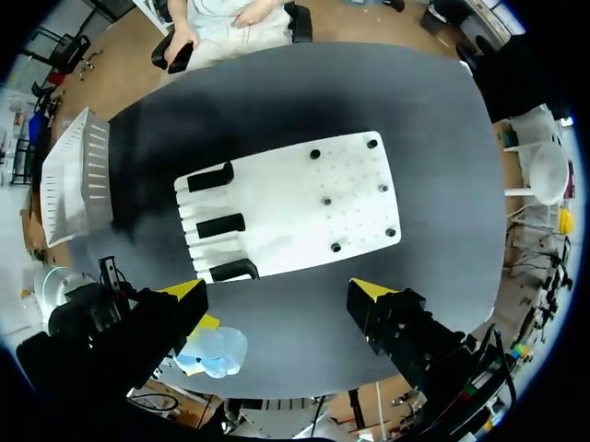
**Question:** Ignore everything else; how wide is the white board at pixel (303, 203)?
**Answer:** 16.0 centimeters

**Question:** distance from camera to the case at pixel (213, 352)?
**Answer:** 8.4 centimeters

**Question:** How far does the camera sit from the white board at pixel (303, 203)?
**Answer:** 24.2 centimeters

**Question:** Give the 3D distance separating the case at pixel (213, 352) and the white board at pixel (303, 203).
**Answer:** 19.4 centimeters

